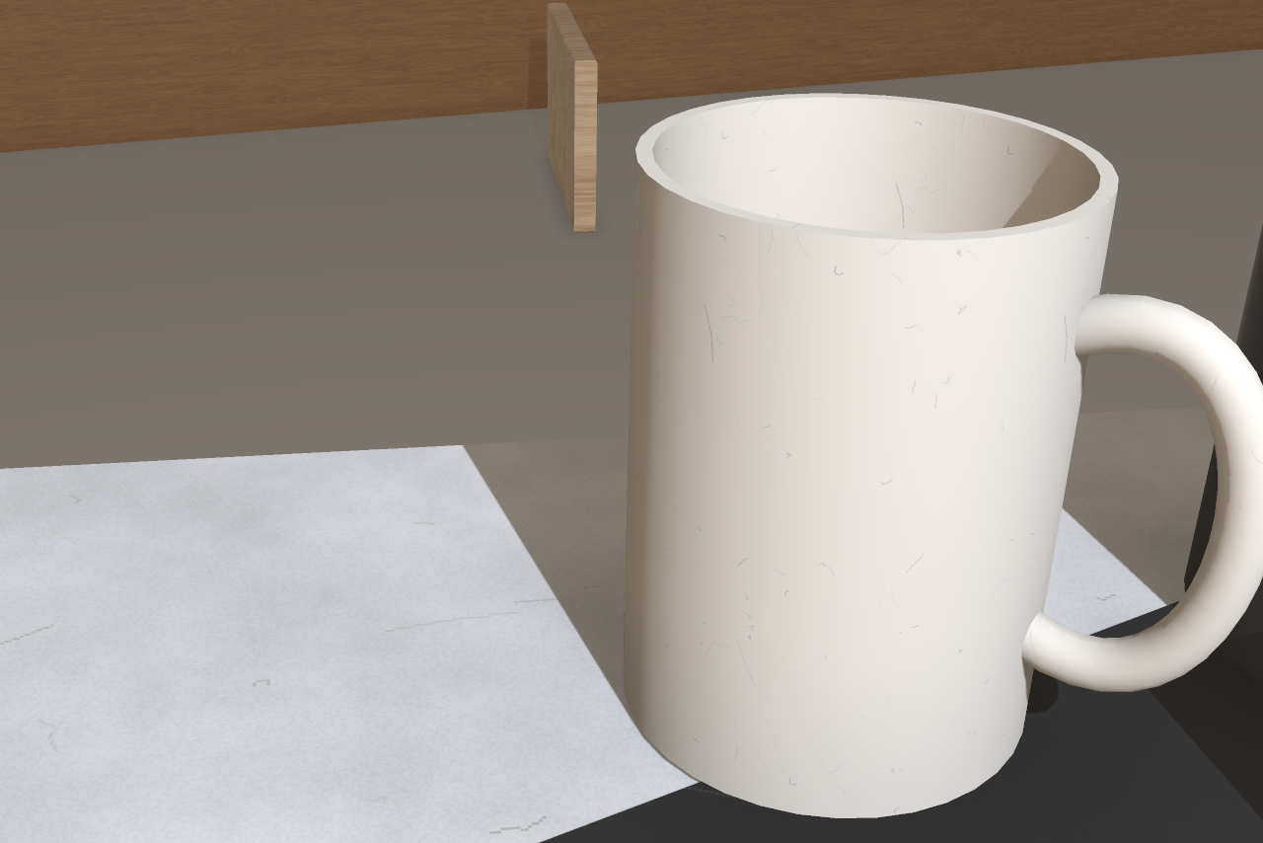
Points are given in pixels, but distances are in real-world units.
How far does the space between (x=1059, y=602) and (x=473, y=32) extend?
3.405 meters

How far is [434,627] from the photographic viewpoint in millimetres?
337

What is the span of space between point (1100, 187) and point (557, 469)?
0.183 m

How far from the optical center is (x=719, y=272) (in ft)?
0.804

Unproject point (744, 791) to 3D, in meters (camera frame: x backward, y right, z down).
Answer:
(-0.286, 0.021, 0.069)

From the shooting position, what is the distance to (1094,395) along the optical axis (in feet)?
7.758

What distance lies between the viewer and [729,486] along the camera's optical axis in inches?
10.24

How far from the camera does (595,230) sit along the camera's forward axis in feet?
9.699

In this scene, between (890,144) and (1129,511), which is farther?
(1129,511)

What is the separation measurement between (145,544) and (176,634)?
40 mm

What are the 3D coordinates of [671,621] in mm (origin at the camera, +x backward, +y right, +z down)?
(-283, 7, 37)

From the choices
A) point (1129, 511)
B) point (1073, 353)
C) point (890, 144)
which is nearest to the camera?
point (1073, 353)

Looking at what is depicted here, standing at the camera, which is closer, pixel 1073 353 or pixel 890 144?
pixel 1073 353

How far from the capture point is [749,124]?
0.300 m

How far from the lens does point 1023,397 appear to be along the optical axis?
9.88 inches

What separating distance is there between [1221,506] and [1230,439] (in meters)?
0.013

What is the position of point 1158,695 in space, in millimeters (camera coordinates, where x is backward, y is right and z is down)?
(-319, 110, 57)

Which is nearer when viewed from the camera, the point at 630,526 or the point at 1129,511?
the point at 630,526

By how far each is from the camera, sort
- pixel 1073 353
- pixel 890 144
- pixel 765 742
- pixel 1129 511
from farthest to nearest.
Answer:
pixel 1129 511 > pixel 890 144 > pixel 765 742 > pixel 1073 353

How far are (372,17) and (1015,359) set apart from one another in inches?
135.00

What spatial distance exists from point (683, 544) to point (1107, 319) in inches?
3.24

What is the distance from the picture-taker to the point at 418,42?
3550 millimetres

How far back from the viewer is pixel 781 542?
259 mm
